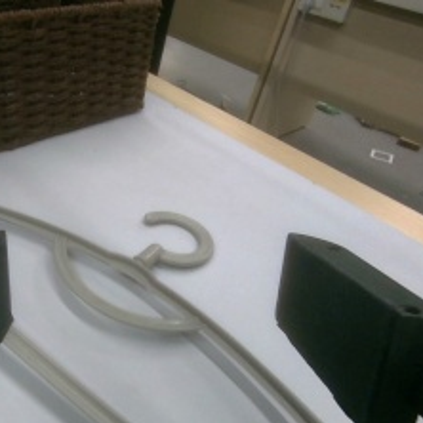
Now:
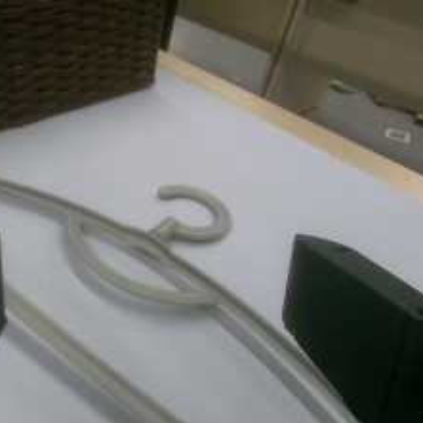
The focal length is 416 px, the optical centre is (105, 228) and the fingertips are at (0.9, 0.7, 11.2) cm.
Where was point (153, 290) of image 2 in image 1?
[136, 316]
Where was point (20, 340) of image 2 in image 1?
[5, 365]
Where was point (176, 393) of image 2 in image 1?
[156, 419]
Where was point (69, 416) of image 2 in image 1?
out of view
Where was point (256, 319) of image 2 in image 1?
[236, 347]
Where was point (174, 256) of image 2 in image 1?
[157, 282]
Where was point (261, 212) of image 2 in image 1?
[244, 239]
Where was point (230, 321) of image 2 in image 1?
[211, 348]
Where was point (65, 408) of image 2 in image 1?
out of view
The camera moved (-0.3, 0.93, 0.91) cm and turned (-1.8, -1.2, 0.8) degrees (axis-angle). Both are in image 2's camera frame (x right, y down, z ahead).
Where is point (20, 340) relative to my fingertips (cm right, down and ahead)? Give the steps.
Match in image 1: (5, 365)
Lens distortion: small, but the shift is too small to rely on once the turn is undone
Depth by eye ≈ 22.5 cm
Right of the camera = (x - centre x) · depth / focal length = (20 - 105) · 22.5 / 416 = -4.6 cm
Down from the camera = (y - centre y) · depth / focal length = (340 - 228) · 22.5 / 416 = 6.1 cm
Offset = (right, down, depth) - fingertips = (-4.6, 6.1, 22.5) - (0.9, 0.7, 11.2) = (-5.5, 5.4, 11.3) cm
Would closing now pinch that exact spot? no
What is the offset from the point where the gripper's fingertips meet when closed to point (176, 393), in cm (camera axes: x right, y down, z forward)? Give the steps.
Match in image 1: (156, 419)
Lens distortion: small, but the shift is too small to rely on once the turn is undone
Depth by eye ≈ 21.0 cm
Right of the camera = (x - centre x) · depth / focal length = (176 - 105) · 21.0 / 416 = 3.6 cm
Down from the camera = (y - centre y) · depth / focal length = (393 - 228) · 21.0 / 416 = 8.3 cm
Offset = (right, down, depth) - fingertips = (3.6, 8.3, 21.0) - (0.9, 0.7, 11.2) = (2.7, 7.6, 9.8) cm
Would closing now pinch that exact spot? no
